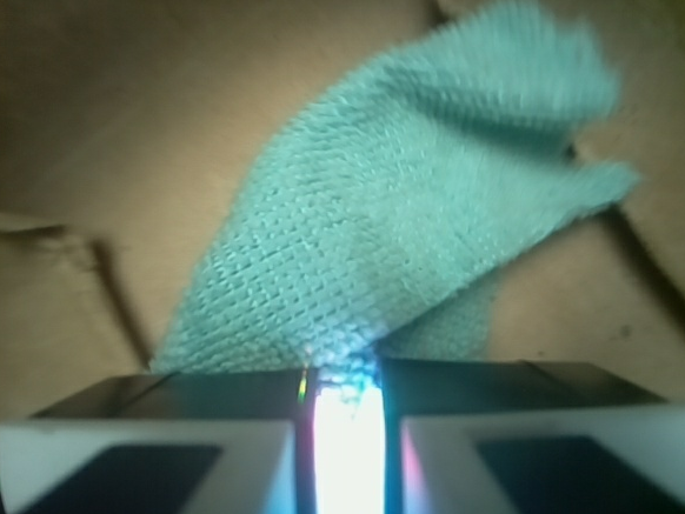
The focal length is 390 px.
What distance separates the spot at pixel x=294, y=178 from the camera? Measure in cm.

7.9 centimeters.

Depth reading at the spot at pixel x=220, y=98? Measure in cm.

9.1 centimeters.

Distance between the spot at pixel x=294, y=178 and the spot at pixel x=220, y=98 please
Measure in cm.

3.2 centimeters.

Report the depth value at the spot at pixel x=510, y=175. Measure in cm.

8.4 centimeters.

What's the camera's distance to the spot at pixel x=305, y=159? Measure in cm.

8.0 centimeters.

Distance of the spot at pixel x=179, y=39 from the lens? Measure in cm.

9.1 centimeters.

